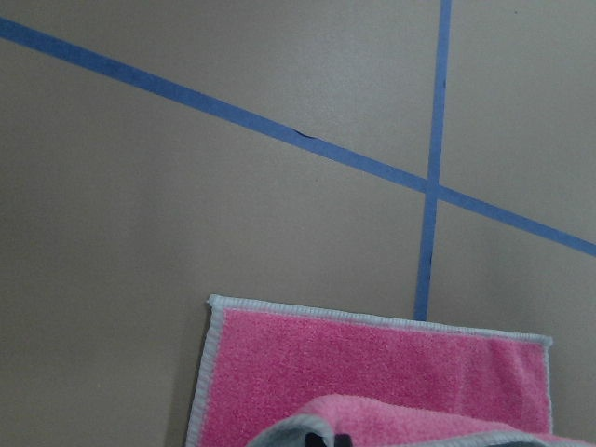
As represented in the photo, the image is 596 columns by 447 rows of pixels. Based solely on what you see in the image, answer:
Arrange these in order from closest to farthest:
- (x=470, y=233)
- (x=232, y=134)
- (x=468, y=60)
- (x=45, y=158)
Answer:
(x=45, y=158) → (x=232, y=134) → (x=470, y=233) → (x=468, y=60)

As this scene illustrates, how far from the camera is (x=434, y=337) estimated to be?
26.2 cm

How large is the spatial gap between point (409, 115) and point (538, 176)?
12.2 centimetres

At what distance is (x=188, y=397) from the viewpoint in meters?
0.21

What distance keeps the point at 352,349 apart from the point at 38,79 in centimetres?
21.1

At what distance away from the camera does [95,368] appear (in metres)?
0.19

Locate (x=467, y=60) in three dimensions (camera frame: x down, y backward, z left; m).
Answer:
(-0.125, -0.325, -0.127)

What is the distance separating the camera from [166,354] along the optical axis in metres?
0.21

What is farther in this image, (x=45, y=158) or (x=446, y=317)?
(x=446, y=317)

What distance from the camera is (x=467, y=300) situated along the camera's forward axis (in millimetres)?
282

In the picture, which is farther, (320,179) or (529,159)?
(529,159)

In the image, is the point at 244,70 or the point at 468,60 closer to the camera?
the point at 244,70

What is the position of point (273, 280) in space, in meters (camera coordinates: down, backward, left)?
(0.030, -0.234, 0.013)

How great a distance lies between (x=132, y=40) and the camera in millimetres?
227

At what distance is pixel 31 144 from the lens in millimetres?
200

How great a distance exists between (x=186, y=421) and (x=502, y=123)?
0.29 m

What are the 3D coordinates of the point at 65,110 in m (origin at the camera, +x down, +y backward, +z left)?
(-0.056, -0.208, 0.112)

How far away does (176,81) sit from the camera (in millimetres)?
233

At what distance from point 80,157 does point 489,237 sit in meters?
0.26

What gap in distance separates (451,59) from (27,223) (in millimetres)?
292

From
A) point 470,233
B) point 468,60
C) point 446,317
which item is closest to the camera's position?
point 446,317

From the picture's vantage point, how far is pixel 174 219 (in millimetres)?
220

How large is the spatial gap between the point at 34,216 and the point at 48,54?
0.265ft
